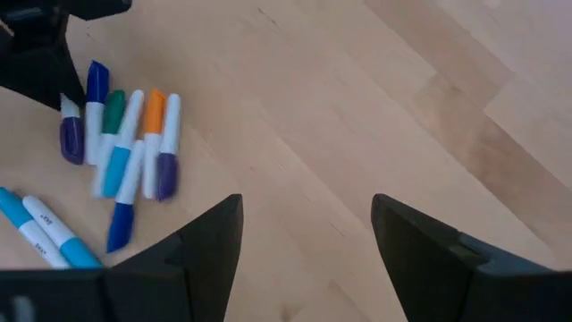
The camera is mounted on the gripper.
Q: How close are the fingertips to the blue cap seen at [98, 76], distance-wise? Answer in millimetres. Use a full sentence.
A: The Euclidean distance from the gripper fingertips to the blue cap seen at [98, 76] is 224 mm.
Q: What tool-frame translation puts the tip on the blue-capped white marker seen at [74, 249]? Answer in millimetres. Use a full sentence.
A: From the current fingertip position, the blue-capped white marker seen at [74, 249] is reached by moving 166 mm to the left, 80 mm down and 78 mm forward.
Q: Where does the purple-tipped marker seen at [167, 164] sit, left or right, with respect to the gripper? Use a full sentence.
A: From the hand's current position, the purple-tipped marker seen at [167, 164] is to the left.
Q: Along the approach vector, what's the offset from the TCP to the purple-tipped marker seen at [167, 164]? Answer in millimetres. Use a full sentence.
A: Measured along the approach axis, the fingertips are short of the purple-tipped marker seen at [167, 164] by 112 mm.
